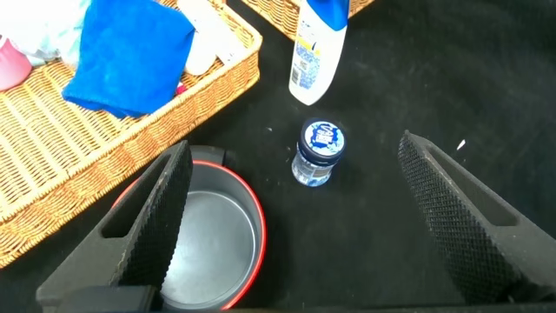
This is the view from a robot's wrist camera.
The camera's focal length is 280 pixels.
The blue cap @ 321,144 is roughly 4 cm across.
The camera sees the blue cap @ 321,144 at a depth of 28 cm.
